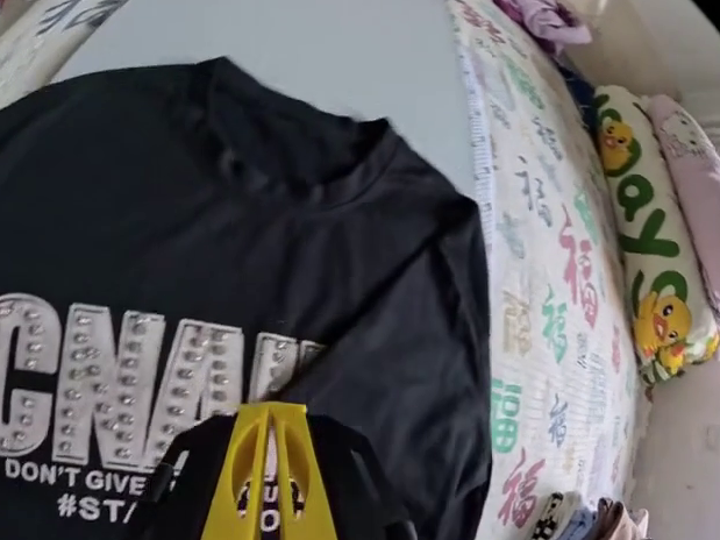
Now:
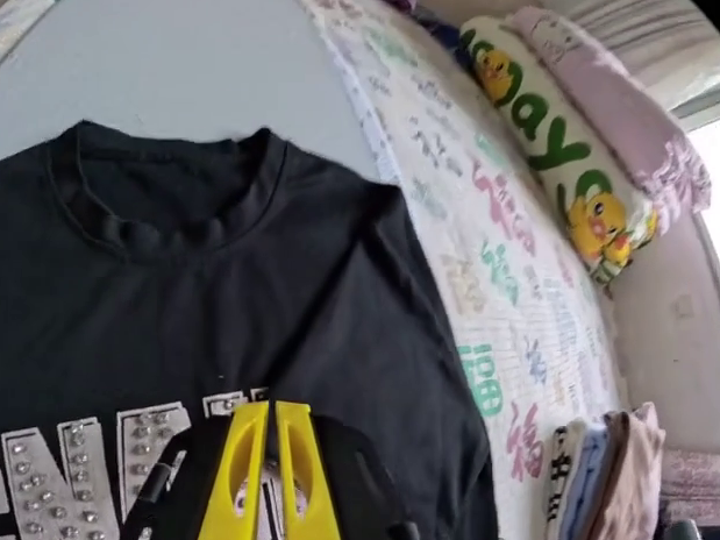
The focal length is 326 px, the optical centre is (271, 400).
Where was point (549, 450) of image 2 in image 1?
[540, 509]
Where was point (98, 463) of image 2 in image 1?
[150, 356]
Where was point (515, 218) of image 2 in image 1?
[587, 285]
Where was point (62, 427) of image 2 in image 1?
[129, 315]
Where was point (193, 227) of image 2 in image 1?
[297, 184]
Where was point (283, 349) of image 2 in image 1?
[340, 317]
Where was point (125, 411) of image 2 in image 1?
[189, 319]
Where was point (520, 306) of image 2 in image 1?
[562, 366]
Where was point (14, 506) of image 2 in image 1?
[61, 370]
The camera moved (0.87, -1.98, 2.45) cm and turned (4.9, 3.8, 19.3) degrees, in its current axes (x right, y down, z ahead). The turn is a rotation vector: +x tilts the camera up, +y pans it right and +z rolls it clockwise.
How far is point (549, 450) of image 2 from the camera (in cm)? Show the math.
Match in image 1: (540, 509)
Lens distortion: too large to triangulate
Estimated depth ≈ 42.1 cm
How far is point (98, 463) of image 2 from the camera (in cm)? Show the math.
Match in image 1: (150, 356)
Lens distortion: too large to triangulate
Estimated depth ≈ 18.5 cm
